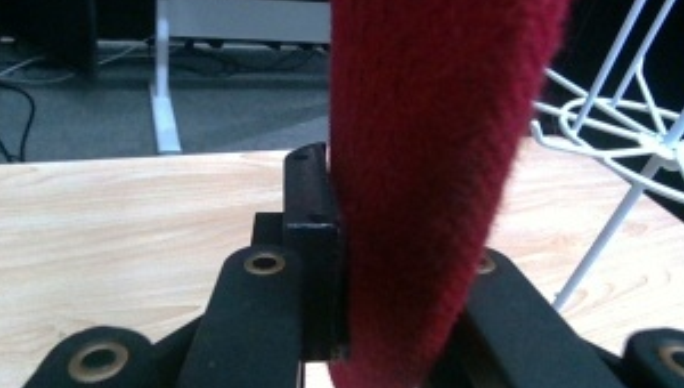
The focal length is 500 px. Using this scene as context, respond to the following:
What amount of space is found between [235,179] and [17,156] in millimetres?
1121

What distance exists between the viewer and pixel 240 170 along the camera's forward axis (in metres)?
0.497

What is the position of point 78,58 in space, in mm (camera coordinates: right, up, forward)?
(-852, 438, 1503)

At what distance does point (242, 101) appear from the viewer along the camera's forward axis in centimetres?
176.9

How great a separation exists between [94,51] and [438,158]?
166.2cm

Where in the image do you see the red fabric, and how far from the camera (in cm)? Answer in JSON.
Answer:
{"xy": [438, 124], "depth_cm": 5.8}

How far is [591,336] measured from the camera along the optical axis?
43.2cm

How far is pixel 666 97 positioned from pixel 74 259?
151.7cm

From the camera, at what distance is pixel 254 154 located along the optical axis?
52.3 cm

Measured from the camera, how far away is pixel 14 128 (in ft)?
4.491

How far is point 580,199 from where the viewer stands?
1.995ft

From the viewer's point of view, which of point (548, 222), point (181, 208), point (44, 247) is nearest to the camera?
point (44, 247)

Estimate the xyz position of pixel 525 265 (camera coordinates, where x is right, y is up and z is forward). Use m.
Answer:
(0.170, -0.067, 0.485)

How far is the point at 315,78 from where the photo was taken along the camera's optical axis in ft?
6.786

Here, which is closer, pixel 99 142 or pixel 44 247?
pixel 44 247

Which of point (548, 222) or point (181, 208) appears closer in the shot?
point (181, 208)

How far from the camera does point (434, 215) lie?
0.207ft

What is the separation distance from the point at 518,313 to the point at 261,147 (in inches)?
59.95
